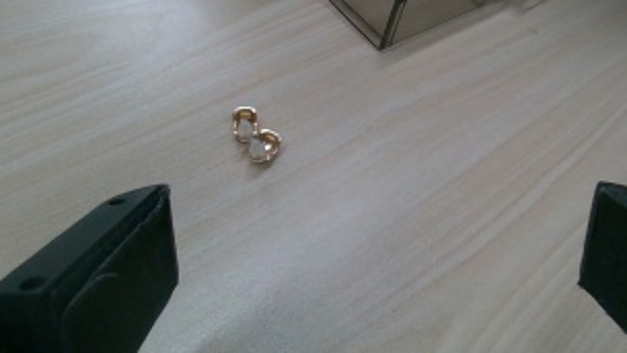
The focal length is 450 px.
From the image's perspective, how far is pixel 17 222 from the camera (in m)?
0.15

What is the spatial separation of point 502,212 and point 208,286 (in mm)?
112

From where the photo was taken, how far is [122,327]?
0.07m

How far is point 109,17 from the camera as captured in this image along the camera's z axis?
8.19 inches

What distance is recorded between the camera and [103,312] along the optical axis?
0.224 feet

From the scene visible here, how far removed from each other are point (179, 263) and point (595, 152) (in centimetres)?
18.1

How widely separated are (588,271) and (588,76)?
0.571 ft

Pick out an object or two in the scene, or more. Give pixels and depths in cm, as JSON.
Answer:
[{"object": "gold earrings", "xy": [253, 134], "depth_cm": 17.5}, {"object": "tabletop", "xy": [54, 50], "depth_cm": 19.3}]

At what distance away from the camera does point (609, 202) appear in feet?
0.27

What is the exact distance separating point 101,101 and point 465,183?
0.15 metres

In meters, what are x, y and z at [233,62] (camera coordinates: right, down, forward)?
(-0.036, -0.051, 0.200)

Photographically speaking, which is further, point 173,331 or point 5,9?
point 5,9

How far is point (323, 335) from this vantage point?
0.14 meters

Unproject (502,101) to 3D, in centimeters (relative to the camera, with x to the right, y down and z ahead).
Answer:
(8.9, -3.5, 20.6)

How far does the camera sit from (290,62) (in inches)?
8.05

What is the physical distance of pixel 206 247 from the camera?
0.15 metres

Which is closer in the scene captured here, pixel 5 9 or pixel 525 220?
pixel 525 220

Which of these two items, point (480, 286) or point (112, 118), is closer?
point (480, 286)
